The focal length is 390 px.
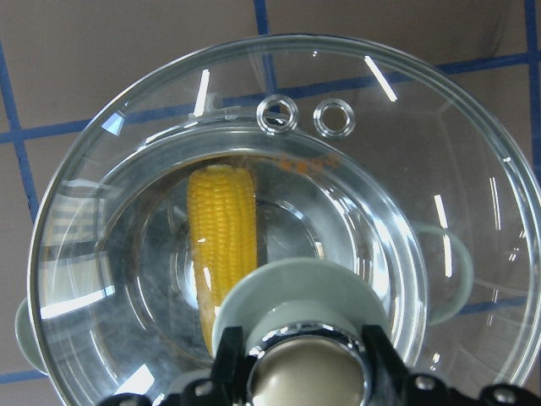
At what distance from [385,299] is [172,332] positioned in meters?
0.156

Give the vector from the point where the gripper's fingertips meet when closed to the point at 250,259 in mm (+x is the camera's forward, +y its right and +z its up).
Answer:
(136, -30, 16)

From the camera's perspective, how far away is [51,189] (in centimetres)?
16.5

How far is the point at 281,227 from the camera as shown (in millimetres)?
331

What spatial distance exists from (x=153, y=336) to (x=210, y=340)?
0.052m

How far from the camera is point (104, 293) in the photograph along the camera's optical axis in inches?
8.62

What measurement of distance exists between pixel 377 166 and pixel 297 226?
0.302ft

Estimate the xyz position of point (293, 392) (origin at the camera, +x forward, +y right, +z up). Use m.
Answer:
(0.124, 0.006, -0.061)

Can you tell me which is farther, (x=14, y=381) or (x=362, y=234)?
(x=14, y=381)

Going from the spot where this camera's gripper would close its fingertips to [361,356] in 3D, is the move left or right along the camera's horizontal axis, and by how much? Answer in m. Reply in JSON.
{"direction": "right", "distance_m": 0.018}

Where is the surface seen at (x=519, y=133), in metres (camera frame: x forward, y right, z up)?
(0.368, 0.231, 0.064)

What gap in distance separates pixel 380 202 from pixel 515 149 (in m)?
0.099

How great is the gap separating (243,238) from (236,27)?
7.58 inches

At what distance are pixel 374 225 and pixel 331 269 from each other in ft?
0.436

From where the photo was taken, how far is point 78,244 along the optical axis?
19.8 cm

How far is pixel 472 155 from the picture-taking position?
0.345 m

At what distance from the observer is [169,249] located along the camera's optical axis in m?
0.290

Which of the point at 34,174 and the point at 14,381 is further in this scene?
the point at 14,381

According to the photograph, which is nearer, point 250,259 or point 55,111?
point 250,259

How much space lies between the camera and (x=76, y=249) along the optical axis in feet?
0.646

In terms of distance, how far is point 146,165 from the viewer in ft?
0.714

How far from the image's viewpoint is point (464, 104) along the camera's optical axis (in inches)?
6.74

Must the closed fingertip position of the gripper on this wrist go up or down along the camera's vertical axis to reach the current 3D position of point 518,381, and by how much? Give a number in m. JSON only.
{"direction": "down", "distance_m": 0.029}

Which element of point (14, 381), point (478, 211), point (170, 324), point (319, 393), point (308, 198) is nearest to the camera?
point (319, 393)

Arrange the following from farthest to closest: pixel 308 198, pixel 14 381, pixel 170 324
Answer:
pixel 14 381, pixel 308 198, pixel 170 324

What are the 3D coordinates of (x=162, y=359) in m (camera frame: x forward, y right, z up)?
(0.247, -0.071, -0.100)

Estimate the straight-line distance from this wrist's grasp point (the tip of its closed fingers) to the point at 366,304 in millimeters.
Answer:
32
